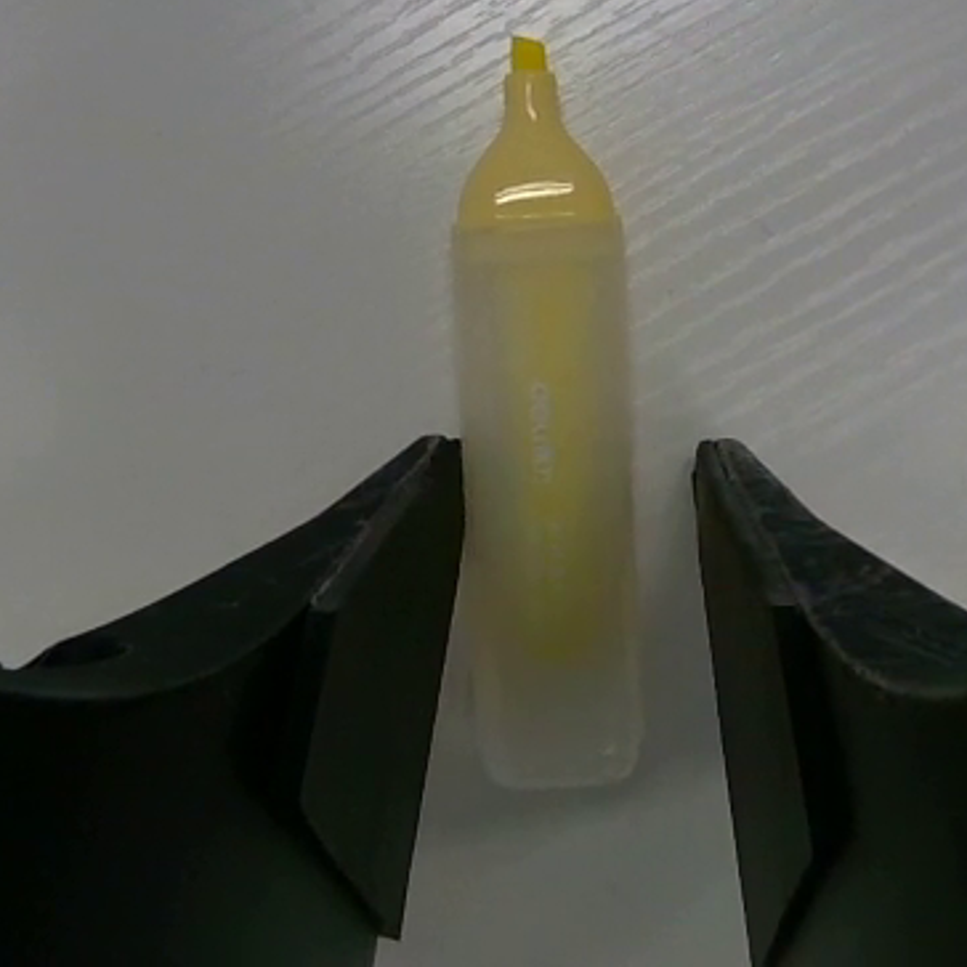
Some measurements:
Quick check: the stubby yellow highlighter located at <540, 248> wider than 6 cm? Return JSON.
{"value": false}
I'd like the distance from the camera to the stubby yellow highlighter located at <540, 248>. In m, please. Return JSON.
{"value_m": 0.142}
